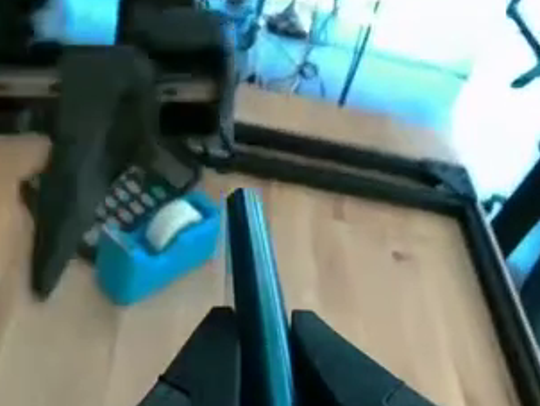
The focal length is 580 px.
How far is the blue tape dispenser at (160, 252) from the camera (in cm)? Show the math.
Physical size ~ 5.7 cm
Edge pixels: (148, 221), (172, 279)
Size in the image = sqrt((172 - 148)**2 + (279 - 221)**2) = 63 px
Depth = focal length * physical size / size in the image = 580 * 5.7 / 63 = 52.5 cm
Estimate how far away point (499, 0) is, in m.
3.47
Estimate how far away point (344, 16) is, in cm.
283.0
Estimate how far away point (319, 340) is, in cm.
9.0
